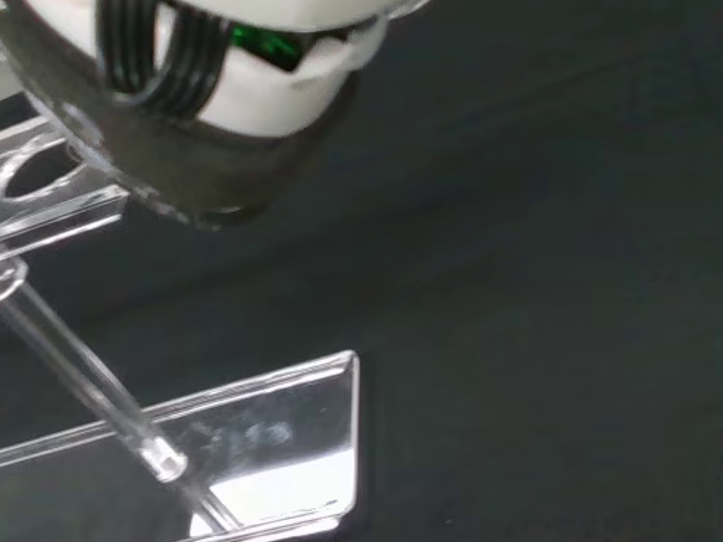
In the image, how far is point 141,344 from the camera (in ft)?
1.823

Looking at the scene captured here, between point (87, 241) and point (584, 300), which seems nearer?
point (584, 300)

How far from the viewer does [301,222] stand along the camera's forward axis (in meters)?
0.579

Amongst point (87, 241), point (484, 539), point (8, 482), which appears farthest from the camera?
point (87, 241)

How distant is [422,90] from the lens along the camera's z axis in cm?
63.3

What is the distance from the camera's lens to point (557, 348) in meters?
0.420

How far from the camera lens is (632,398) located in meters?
0.384

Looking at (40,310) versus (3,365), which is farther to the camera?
(3,365)

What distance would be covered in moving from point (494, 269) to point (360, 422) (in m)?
0.110

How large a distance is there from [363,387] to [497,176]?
158mm

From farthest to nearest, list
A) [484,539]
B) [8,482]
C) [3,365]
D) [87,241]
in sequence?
[87,241] → [3,365] → [8,482] → [484,539]

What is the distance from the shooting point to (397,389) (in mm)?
442

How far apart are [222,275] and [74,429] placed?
0.131 metres

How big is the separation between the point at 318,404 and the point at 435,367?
6.3 cm

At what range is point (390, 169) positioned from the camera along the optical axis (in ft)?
1.907

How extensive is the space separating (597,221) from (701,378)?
118 mm

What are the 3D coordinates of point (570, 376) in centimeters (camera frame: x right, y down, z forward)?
(9.4, 4.8, 40.5)

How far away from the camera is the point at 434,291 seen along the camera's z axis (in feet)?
1.581

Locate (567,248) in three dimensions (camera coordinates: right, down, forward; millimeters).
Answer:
(106, -11, 464)

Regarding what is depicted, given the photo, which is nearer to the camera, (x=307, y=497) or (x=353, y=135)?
(x=307, y=497)

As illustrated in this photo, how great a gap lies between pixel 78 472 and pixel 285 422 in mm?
130

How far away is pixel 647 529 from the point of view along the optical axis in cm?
34.0

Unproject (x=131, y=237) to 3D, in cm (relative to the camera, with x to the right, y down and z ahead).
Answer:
(-16.8, -2.5, 65.4)
